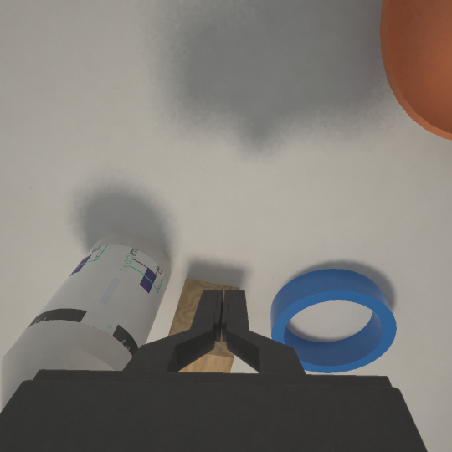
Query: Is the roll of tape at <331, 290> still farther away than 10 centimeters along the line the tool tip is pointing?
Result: no
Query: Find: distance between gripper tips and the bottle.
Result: 8.0 centimeters
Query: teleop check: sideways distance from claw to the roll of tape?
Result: right: 6.8 centimeters
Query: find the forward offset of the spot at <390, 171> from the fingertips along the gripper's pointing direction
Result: 8.8 centimeters
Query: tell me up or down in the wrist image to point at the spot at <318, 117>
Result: up
